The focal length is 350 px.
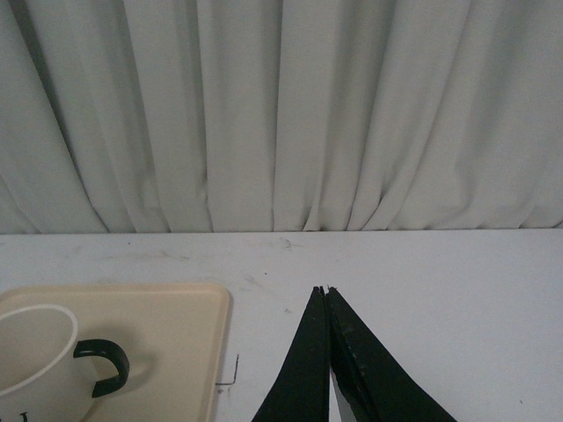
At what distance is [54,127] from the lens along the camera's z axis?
47.5 centimetres

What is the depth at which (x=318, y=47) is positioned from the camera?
40.4 centimetres

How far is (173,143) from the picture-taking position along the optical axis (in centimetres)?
48.4

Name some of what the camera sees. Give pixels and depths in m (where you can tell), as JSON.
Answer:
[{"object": "plate", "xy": [168, 326], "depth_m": 0.424}, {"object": "mug", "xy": [31, 360]}]

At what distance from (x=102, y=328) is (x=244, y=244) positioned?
23.5cm

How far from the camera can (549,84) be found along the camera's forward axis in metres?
0.45

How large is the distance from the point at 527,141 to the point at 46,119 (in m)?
0.67

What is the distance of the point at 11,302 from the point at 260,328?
1.103ft

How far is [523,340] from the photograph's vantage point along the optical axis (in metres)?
0.41

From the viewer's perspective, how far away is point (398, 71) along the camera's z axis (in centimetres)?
42.3

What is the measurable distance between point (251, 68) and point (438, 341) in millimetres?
402

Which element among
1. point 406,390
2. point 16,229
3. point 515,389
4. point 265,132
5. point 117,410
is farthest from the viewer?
point 16,229

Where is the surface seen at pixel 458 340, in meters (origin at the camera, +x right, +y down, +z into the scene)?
(0.209, 0.149, 0.411)

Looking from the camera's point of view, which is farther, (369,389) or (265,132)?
(265,132)

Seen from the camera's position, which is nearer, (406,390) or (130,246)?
(406,390)

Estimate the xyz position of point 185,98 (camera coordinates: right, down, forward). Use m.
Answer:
(-0.125, -0.151, 0.451)

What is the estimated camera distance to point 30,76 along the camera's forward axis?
43.5 centimetres

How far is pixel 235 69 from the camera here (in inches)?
17.07
